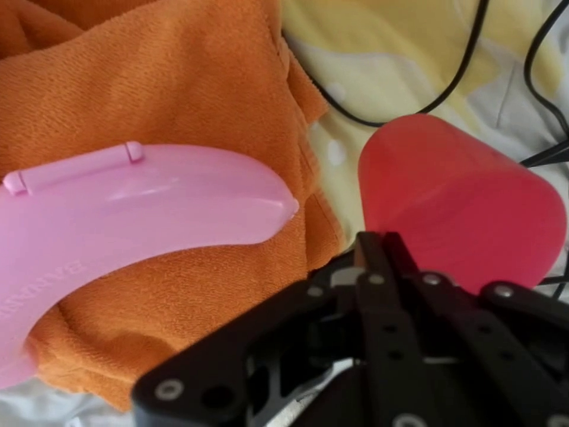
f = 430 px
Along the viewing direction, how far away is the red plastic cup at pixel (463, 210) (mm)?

169 millimeters

